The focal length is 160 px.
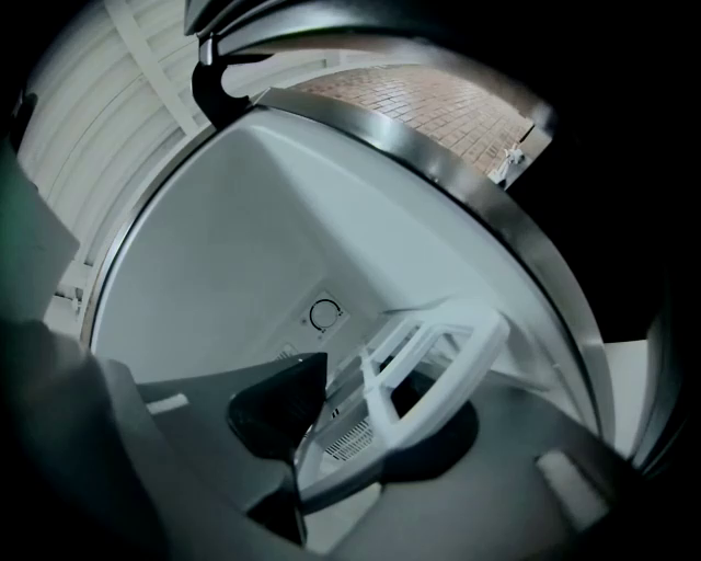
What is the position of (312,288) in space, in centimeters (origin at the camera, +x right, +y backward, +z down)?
(-5.6, -23.7, 1.9)

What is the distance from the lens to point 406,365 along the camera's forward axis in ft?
0.198

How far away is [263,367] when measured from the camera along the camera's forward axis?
6.3 centimetres

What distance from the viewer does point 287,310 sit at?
228mm

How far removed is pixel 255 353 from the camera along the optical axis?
0.715 ft

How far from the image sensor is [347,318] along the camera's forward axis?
0.230 metres

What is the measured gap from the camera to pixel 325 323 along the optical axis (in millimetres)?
230

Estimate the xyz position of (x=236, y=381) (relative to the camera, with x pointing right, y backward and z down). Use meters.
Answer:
(-0.043, -0.048, 0.039)

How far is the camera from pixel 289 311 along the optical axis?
0.758ft

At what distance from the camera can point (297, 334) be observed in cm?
22.8

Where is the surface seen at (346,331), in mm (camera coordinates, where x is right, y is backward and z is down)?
(-7, -226, 78)

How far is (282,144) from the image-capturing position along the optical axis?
0.059 m
